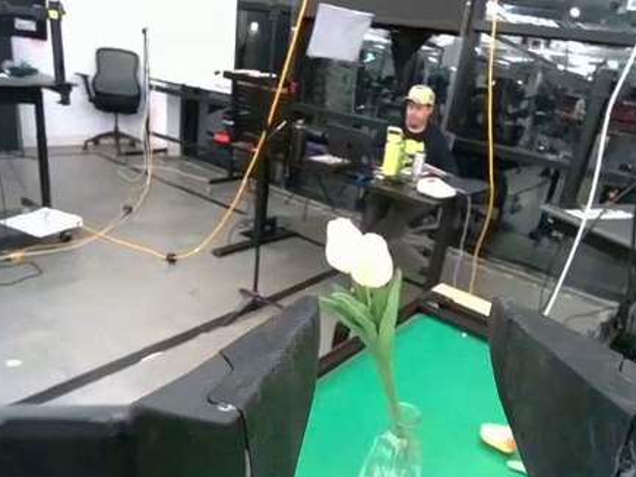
Operator: Need the farther of the spot at pixel (296, 183) and the spot at pixel (151, 384) from the camera. Answer in a sentence.
Robot: I think the spot at pixel (296, 183).
Operator: How far is the spot at pixel (296, 183) away from the spot at pixel (456, 69) (cm)? Tell me briefly.
Robot: About 184 cm.
Operator: Next: the spot at pixel (376, 321) or the spot at pixel (467, 466), which is closer to the camera? Tell me briefly.
Robot: the spot at pixel (376, 321)
Operator: Say the depth of the spot at pixel (385, 76). Measure in cm. Answer in a sentence.
Robot: I'd say 372 cm.
Operator: Please tell me the depth of the spot at pixel (456, 69) as seen from the camera. Measure in cm. Tell me briefly.
Robot: Looks like 349 cm.
Operator: How far away from the viewer does the spot at pixel (307, 199) sit (cm)? Tell me briefly.
Robot: Depth: 466 cm.
